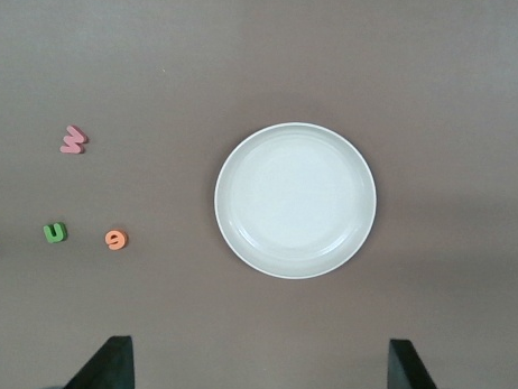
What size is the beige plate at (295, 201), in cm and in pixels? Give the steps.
True size ≈ 20.0 cm
Edges: (214, 200), (376, 200)
Apparent size = 376 − 214 = 162 px
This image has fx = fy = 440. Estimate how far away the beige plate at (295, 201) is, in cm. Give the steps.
Distance = focal length × true size / apparent size = 440 × 20.0 / 162 = 54.3 cm
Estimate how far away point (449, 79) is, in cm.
52.5
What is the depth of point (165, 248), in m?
0.57
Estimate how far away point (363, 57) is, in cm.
52.0
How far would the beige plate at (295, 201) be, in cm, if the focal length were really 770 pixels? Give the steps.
Distance = focal length × true size / apparent size = 770 × 20.0 / 162 = 95.1 cm
